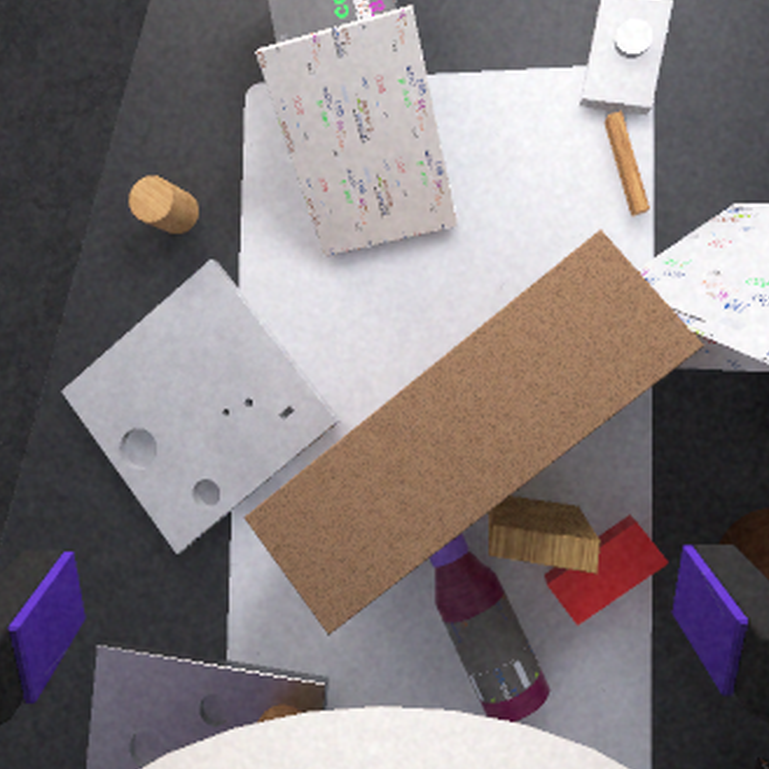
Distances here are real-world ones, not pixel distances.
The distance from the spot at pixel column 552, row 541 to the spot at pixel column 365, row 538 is 4.8 inches.
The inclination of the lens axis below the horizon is 80°.
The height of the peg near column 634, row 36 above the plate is 0.3 inches.
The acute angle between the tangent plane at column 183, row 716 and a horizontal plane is 0°.
